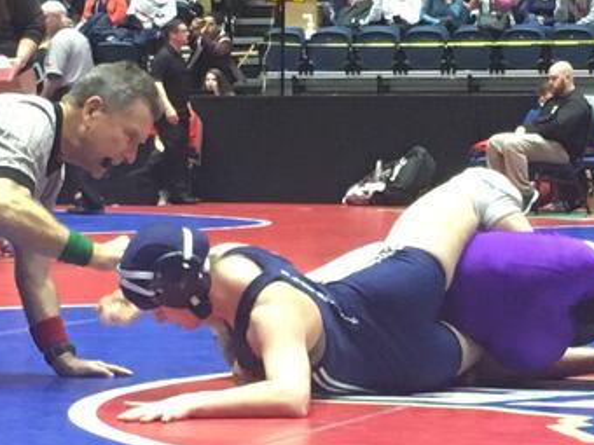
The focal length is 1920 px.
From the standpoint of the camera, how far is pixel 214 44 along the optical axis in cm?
1831

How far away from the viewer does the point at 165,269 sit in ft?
15.1

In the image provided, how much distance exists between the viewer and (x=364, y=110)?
1688cm

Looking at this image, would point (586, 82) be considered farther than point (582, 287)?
Yes

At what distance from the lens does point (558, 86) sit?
14920mm

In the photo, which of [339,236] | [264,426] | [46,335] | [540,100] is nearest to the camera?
[264,426]

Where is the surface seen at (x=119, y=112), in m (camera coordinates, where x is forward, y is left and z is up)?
(5.06, 0.47, 0.29)

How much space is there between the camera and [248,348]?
4777mm

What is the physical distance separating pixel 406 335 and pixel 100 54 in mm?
14289

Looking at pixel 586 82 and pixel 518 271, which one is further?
pixel 586 82

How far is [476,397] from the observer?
5.06m

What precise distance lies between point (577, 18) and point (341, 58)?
7.59 feet

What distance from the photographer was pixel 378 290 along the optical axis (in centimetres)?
486

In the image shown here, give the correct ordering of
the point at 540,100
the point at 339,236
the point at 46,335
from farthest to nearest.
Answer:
the point at 540,100
the point at 339,236
the point at 46,335

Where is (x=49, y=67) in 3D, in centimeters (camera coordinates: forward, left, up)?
(1246, 160, 101)

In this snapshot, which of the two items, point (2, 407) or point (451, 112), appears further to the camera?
point (451, 112)

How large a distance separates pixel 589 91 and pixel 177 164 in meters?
3.80

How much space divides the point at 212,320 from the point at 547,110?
10.6 metres

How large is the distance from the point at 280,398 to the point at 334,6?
15595 mm

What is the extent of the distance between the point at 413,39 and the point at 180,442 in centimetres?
1439

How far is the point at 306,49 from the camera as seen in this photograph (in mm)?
18887

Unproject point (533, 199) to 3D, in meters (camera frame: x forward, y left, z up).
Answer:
(14.95, -1.84, 0.18)

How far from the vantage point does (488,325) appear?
16.9 feet
